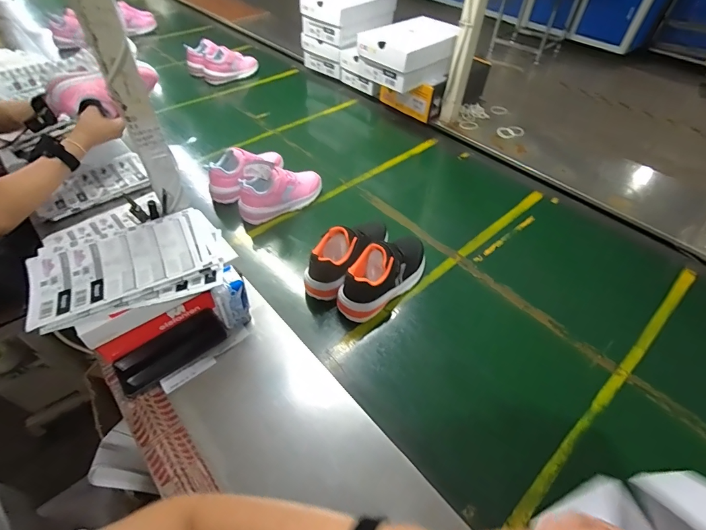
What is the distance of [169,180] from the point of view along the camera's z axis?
24.26 inches

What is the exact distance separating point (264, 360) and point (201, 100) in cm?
106.2

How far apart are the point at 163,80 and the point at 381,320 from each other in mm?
1322

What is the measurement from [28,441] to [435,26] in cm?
173.2

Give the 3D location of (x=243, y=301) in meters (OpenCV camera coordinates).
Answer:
(-0.177, 0.058, 0.597)

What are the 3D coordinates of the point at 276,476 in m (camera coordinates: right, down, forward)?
(-0.101, 0.279, 0.487)

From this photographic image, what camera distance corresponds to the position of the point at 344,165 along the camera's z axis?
1207 mm

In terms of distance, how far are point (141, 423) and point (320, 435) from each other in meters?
0.257

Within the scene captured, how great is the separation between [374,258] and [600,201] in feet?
2.126

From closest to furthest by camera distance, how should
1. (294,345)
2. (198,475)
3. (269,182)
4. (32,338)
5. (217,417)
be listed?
1. (198,475)
2. (217,417)
3. (294,345)
4. (269,182)
5. (32,338)

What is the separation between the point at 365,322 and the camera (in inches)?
26.51

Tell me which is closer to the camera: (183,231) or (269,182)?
(183,231)

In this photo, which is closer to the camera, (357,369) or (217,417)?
(217,417)

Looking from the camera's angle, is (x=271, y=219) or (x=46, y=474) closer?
(x=271, y=219)

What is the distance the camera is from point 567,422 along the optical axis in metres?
0.568

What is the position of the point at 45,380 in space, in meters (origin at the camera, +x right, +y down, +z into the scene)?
(-0.902, 0.338, 1.082)

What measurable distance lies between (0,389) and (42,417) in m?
0.156

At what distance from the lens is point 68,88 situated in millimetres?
746

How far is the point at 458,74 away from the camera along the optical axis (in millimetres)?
1040

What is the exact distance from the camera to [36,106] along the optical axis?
32.06 inches

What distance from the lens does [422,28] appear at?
1.030m

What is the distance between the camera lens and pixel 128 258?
1.924 feet

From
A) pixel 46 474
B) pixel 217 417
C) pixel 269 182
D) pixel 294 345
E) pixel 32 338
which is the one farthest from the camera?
pixel 46 474
